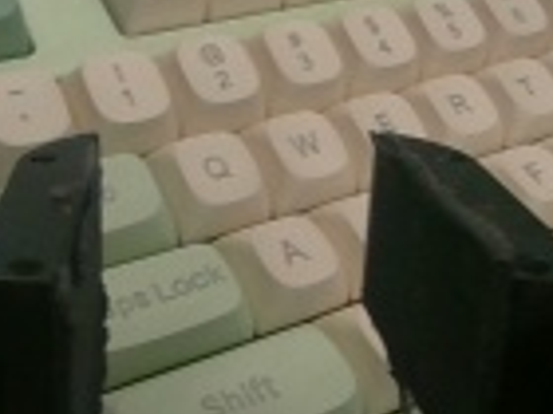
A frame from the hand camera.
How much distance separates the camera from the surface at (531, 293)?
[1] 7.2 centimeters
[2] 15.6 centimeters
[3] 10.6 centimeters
1

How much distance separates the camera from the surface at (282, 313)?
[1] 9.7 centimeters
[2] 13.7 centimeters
2

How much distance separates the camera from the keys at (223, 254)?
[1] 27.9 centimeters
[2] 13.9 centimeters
2

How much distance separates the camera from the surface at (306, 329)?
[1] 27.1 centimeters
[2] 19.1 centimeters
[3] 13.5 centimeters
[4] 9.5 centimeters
3

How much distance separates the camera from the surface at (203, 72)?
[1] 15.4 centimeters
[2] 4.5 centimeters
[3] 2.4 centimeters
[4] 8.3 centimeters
1

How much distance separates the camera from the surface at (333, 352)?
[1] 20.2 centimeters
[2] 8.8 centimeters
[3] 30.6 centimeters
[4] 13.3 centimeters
4

